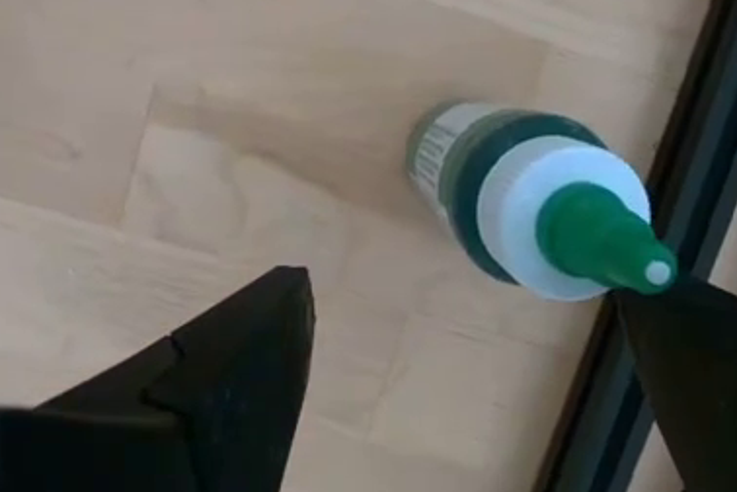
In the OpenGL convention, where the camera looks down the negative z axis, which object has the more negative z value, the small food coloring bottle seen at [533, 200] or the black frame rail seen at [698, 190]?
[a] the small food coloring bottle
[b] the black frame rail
b
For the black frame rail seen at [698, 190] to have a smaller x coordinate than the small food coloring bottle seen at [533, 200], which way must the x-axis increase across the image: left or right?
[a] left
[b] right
a
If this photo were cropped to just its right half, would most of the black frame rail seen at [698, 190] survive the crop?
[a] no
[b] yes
b
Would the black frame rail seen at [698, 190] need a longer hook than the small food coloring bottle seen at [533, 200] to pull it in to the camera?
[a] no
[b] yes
b
